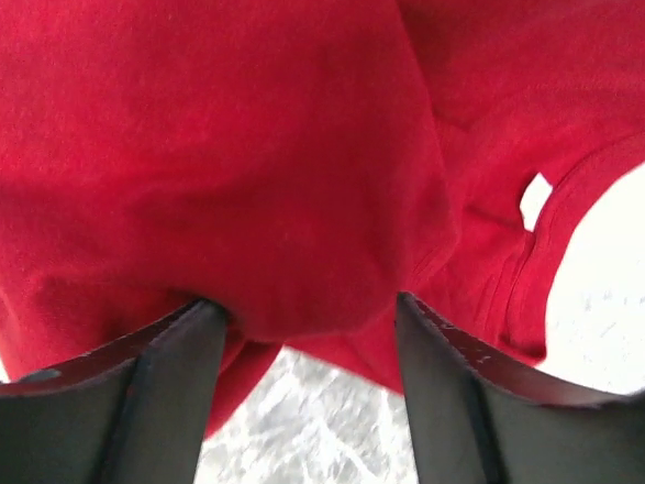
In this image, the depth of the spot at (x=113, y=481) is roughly 74 mm.
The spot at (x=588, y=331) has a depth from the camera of 275 mm.
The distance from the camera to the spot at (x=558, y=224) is 236 mm.
